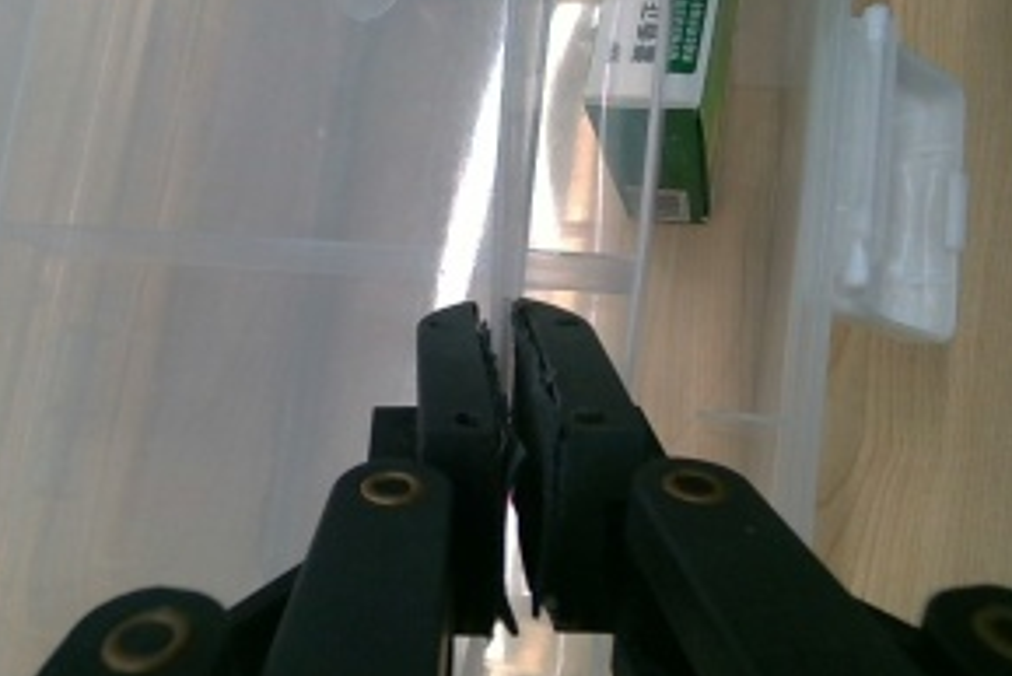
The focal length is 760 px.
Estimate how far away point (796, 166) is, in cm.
25.5
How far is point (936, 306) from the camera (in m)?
0.19
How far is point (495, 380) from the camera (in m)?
0.10
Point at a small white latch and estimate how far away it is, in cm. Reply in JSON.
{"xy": [877, 208], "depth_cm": 15.6}
